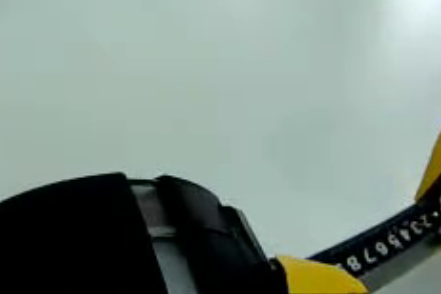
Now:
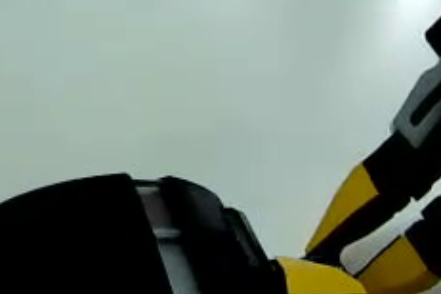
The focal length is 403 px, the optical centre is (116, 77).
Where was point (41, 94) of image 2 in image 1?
[48, 95]
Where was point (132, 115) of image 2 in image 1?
[140, 114]
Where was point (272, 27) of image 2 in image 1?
[282, 23]
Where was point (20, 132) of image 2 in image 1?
[27, 133]
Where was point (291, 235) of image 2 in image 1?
[300, 232]
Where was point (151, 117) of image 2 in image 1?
[159, 115]
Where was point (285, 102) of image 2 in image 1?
[296, 97]
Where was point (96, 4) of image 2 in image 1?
[105, 6]
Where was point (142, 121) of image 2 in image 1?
[149, 119]
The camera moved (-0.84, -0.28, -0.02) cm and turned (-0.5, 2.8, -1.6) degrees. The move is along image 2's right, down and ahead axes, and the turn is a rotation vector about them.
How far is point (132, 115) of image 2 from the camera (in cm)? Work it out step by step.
In image 1: (140, 114)
Lens distortion: small
Without the rotation = (140, 114) rotated by (0.5, -2.8, 1.6) degrees = (119, 111)
Disparity in x = 119 − 132 = -13 px
Pixels from centre = 119 − 116 = 3 px
Depth = (focal length × move right − pixels from centre × move ahead) ÷ disparity = (403 × (-0.84) − 3 × (-0.02)) ÷ (-13) = (-338.52 − (-0.06)) ÷ (-13) = -338.46 ÷ (-13) = 26.0 cm
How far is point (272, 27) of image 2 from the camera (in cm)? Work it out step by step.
In image 1: (282, 23)
Lens distortion: too large to triangulate
Estimated depth ≈ 40.4 cm
